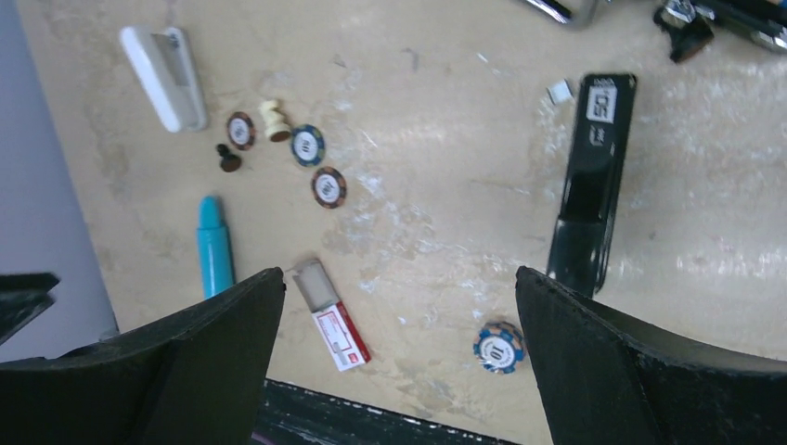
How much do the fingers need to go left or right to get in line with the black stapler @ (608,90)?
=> Right 117 millimetres
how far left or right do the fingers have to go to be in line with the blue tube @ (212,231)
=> Left 210 millimetres
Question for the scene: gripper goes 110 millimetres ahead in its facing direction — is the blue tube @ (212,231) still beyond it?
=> Yep
